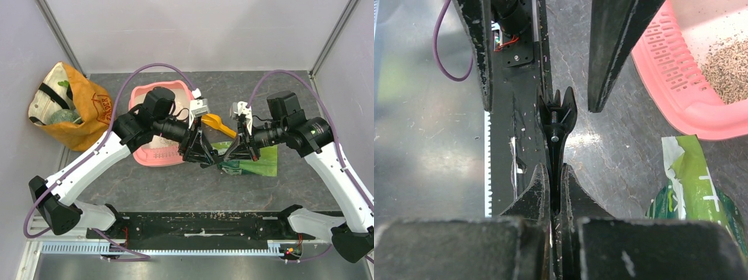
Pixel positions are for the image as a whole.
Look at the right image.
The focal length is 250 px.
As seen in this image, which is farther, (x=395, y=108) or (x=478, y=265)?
(x=395, y=108)

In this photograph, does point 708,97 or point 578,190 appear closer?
point 578,190

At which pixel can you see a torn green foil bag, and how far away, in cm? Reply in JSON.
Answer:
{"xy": [693, 193], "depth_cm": 22.5}

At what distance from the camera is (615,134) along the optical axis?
44.6 centimetres

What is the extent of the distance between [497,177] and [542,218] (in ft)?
1.393

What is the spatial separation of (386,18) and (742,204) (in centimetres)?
93.0

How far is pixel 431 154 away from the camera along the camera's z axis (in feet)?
1.761

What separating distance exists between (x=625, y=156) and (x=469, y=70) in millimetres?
381

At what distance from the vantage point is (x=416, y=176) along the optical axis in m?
0.533

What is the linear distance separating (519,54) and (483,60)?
0.442 m

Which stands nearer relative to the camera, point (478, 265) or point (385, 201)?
point (478, 265)

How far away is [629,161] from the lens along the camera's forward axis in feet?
1.404

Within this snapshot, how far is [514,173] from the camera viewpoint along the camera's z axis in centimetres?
47.5

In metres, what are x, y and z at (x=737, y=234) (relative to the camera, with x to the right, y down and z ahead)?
(0.181, 0.097, 0.256)

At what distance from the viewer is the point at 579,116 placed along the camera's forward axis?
0.472m

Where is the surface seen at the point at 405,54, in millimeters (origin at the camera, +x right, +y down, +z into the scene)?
(-397, -218, 635)

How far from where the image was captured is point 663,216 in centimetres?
29.2

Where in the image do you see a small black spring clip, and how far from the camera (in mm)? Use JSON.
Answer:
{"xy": [556, 116], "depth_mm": 149}

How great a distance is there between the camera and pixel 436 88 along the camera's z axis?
1.896 feet
